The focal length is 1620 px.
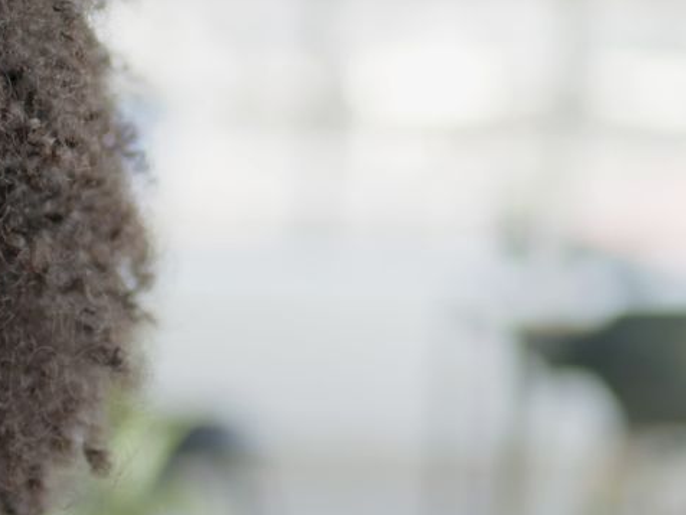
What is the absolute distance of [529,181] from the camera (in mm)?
5910

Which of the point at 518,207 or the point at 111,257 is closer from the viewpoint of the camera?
the point at 111,257

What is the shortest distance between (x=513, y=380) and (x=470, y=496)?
437mm

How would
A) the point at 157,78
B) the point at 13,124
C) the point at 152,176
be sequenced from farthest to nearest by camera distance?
the point at 157,78 > the point at 152,176 > the point at 13,124

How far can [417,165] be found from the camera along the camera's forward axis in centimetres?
599

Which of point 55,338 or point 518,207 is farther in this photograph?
point 518,207

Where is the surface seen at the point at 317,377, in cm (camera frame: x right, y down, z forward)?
(-10, 45, 608)

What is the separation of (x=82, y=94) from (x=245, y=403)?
483 centimetres

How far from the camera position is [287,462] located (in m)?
6.01

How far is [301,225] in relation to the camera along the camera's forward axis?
5979 millimetres

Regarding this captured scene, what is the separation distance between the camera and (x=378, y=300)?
5965 millimetres

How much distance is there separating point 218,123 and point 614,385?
2498mm

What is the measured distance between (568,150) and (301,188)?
0.98 meters

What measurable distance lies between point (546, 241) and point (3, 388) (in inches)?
186

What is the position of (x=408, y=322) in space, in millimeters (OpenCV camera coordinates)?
(241, 239, 5978)

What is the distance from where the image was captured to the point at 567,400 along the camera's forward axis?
594 cm

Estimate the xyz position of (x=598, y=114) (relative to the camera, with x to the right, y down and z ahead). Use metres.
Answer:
(0.92, -0.51, 5.87)

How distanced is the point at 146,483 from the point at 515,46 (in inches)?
145

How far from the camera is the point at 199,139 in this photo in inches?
234

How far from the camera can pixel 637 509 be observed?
4.75 meters

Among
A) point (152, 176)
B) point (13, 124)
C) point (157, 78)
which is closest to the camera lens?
point (13, 124)

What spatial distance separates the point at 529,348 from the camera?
417 centimetres

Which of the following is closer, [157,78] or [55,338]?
[55,338]
